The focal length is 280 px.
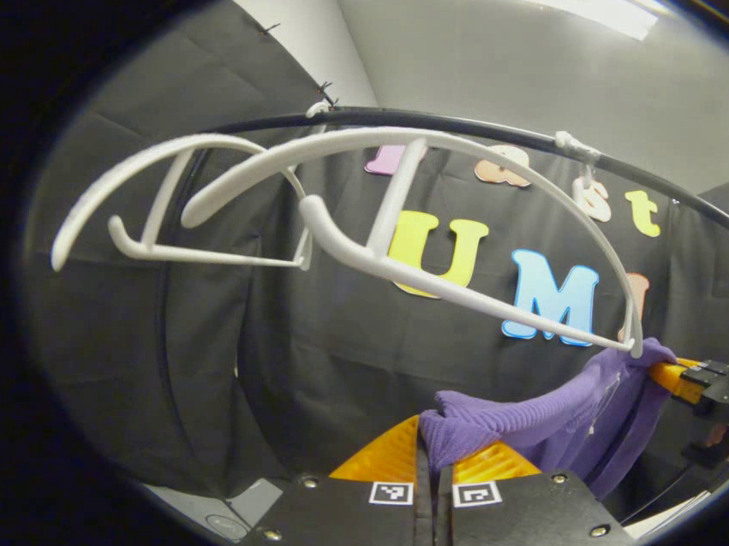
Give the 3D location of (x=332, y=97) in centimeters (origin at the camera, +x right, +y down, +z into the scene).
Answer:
(-26.9, -120.5, 135.6)

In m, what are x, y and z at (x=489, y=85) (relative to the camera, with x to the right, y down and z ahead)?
(0.910, -1.808, 1.584)

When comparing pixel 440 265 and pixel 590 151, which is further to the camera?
pixel 440 265

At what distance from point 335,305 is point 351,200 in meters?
0.432

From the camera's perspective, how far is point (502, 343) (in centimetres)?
71.9

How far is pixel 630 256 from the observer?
648 mm

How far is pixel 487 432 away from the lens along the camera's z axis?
0.093 metres

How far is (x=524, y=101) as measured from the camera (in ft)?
5.246

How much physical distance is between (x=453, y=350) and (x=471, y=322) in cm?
11.3

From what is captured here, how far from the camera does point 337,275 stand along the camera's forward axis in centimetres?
89.9

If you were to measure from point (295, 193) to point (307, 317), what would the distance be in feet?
1.736

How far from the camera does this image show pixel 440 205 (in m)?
0.916

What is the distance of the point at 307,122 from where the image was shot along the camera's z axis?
267mm

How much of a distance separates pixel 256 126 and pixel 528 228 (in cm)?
88.5

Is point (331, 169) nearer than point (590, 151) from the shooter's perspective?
No

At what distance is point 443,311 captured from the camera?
0.797 meters
